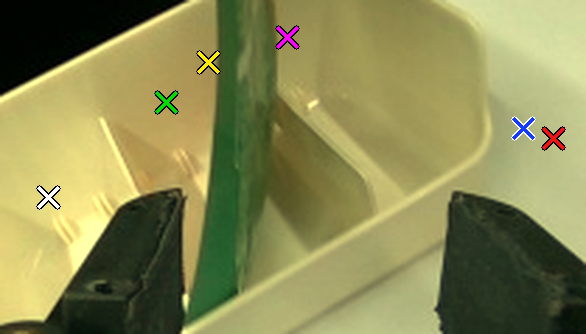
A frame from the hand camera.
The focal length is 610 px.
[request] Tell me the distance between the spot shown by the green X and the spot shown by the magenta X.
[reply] about 7.8 cm
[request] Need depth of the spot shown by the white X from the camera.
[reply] about 31.7 cm
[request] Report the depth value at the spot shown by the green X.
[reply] about 32.0 cm
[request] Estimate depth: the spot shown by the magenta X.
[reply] about 34.4 cm
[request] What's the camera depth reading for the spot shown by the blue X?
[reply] about 32.0 cm
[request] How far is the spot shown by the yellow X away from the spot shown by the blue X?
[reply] about 16.5 cm
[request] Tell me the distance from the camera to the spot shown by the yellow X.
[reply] about 31.9 cm
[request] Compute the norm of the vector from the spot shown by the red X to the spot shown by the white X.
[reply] about 26.1 cm
